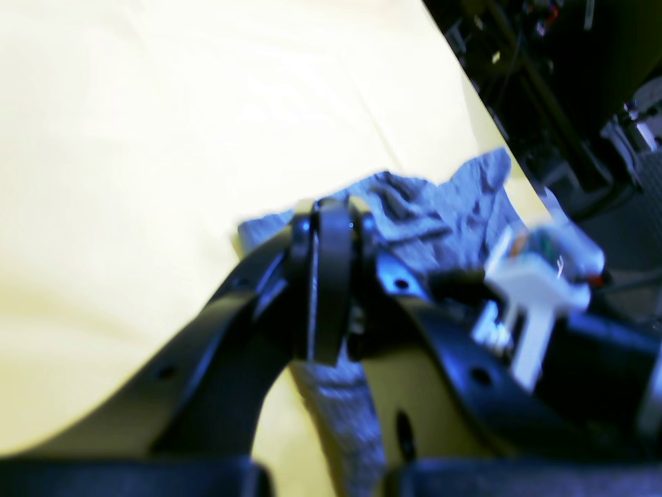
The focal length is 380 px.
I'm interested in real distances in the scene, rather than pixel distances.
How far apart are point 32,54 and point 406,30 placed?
0.538 metres

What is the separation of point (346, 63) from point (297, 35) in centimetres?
6.6

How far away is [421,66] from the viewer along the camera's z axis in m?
0.572

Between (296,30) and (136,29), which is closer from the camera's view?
(136,29)

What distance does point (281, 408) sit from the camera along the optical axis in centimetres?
22.1

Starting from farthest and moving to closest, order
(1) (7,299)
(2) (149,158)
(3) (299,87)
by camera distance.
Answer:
(3) (299,87) → (2) (149,158) → (1) (7,299)

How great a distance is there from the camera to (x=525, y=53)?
68.4cm

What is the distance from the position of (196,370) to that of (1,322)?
0.159 meters

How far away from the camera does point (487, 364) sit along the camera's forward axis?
65 millimetres

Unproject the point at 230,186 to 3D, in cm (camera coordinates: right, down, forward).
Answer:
(-7.1, -4.4, 26.6)

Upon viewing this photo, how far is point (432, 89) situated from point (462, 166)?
14.9 cm

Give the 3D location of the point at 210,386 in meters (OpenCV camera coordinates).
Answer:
(-0.020, 0.023, 0.063)

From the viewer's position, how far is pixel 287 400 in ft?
0.739

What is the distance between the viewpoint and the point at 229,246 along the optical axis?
0.795 feet

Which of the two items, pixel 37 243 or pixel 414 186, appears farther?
pixel 414 186

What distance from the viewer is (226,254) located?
0.781 feet

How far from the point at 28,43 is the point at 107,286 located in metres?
0.161

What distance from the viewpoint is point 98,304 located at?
7.31 inches

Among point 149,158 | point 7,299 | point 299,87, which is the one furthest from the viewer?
point 299,87

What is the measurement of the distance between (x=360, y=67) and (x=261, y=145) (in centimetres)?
22.3

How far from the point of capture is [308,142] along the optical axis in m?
0.337

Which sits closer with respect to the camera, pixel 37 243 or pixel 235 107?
pixel 37 243

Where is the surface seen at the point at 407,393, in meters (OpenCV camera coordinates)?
(0.016, 0.029, 0.076)
